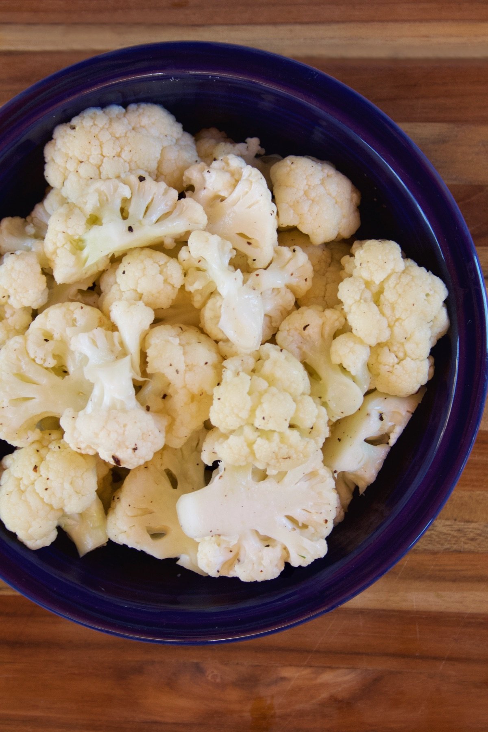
What's the minimum gripper opening that fits around the cauliflower seen at [260, 519]? (Unit: cm) Tell me briefly. -> Close to 4.0 centimeters.
